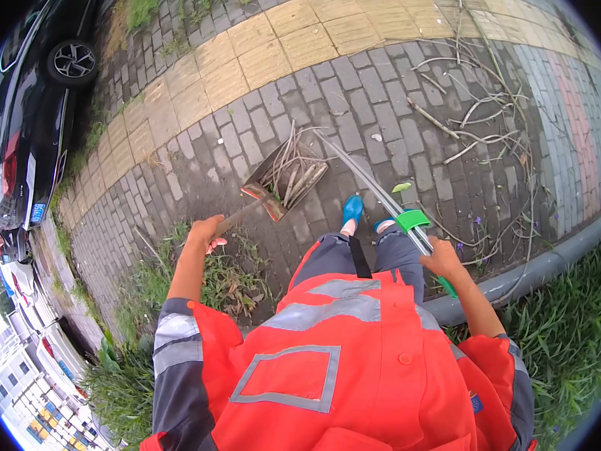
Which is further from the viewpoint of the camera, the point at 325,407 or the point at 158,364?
the point at 158,364

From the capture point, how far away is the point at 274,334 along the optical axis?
282 mm

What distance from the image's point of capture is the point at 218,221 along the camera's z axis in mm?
487

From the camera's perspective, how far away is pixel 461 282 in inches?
14.25

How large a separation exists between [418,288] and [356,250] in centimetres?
21.9

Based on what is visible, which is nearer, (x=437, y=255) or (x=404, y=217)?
(x=437, y=255)

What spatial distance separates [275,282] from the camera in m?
1.39

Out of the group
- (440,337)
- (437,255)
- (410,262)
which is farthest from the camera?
(410,262)

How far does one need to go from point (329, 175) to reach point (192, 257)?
88.7 cm

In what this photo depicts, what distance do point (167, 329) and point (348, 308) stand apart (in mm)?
277

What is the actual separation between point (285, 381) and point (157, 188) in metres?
1.58

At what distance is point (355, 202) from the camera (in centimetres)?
112.8

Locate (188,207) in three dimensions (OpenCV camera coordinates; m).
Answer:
(-0.727, -0.123, 1.380)

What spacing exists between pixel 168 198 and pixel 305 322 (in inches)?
57.39

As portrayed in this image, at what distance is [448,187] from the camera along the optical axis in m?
1.03

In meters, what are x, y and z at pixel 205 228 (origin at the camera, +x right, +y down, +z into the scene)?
(-0.194, 0.005, 0.447)

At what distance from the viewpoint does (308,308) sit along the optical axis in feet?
1.07

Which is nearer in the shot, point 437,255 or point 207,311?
point 207,311

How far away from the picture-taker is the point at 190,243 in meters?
0.40

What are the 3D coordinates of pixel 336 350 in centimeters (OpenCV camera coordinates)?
(3.7, 13.0, 21.4)

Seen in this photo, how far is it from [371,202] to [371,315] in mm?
937

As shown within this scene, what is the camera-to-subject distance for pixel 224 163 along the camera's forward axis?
1239 millimetres

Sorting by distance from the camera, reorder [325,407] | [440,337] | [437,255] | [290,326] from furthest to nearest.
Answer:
[437,255]
[290,326]
[440,337]
[325,407]
